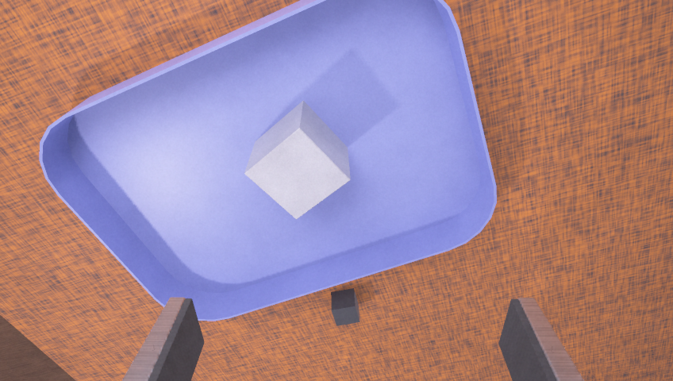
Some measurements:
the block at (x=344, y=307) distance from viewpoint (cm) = 39
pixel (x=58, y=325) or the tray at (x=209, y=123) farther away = pixel (x=58, y=325)
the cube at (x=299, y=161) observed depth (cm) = 27
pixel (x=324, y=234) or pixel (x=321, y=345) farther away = pixel (x=321, y=345)
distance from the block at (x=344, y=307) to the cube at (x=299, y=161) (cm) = 18
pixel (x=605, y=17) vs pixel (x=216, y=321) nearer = pixel (x=605, y=17)
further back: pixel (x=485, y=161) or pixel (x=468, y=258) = pixel (x=468, y=258)
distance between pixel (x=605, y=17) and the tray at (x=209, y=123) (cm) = 29
